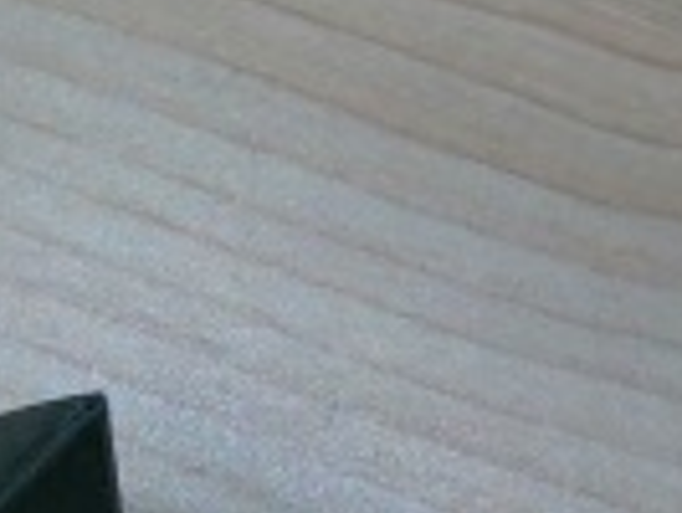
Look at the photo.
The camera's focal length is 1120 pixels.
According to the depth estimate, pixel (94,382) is 116 mm from the camera.
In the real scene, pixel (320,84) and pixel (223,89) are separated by 11 mm, point to point.
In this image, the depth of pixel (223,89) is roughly 130 mm.
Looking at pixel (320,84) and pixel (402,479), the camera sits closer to pixel (402,479).
